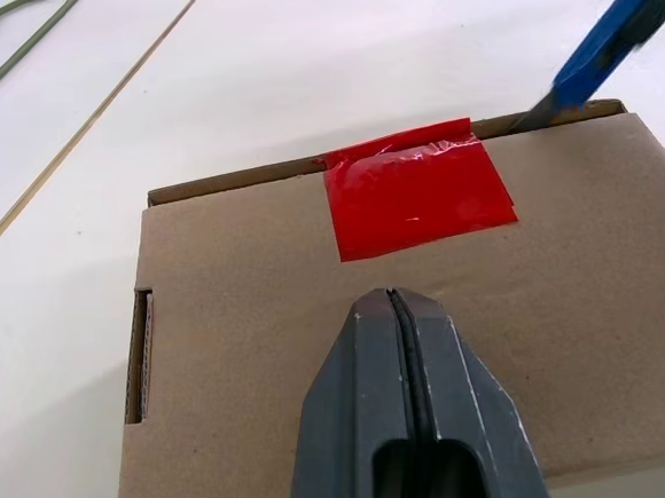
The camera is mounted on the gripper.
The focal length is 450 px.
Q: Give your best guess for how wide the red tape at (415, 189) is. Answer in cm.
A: About 4.7 cm, judging by the image.
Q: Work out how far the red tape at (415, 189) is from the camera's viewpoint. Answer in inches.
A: 4.9 in from the camera.
